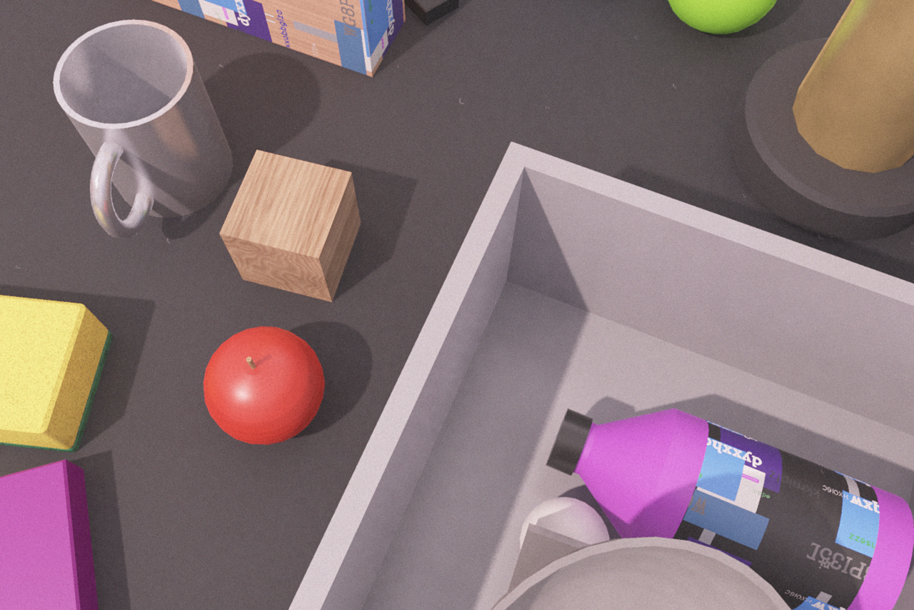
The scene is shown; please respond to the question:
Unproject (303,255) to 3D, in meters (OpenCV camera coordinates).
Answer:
(-0.080, -0.026, 0.421)

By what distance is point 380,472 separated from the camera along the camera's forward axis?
1.013 ft

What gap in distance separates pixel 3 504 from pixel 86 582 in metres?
0.06

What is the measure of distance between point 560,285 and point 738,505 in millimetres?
152

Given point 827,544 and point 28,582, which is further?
point 28,582

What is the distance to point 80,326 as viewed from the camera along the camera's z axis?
1.374ft

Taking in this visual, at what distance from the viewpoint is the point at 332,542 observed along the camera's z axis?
0.977 feet

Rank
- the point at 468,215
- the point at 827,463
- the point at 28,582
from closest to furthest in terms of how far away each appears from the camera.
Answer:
1. the point at 28,582
2. the point at 827,463
3. the point at 468,215

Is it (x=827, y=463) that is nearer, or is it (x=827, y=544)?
(x=827, y=544)

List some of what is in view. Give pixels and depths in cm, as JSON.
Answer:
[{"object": "mug", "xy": [154, 148], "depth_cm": 43.1}, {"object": "bottle", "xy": [745, 506], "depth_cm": 35.4}]

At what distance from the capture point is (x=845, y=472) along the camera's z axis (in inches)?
16.90

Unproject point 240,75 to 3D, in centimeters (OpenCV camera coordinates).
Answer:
(-14.2, -15.1, 53.5)

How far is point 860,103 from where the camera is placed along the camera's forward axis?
42.9cm

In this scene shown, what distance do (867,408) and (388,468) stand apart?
27.1 cm

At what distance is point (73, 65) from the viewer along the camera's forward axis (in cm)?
43.6

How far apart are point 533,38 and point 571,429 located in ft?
0.95

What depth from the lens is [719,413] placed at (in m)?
0.44

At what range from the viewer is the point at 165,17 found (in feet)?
1.82
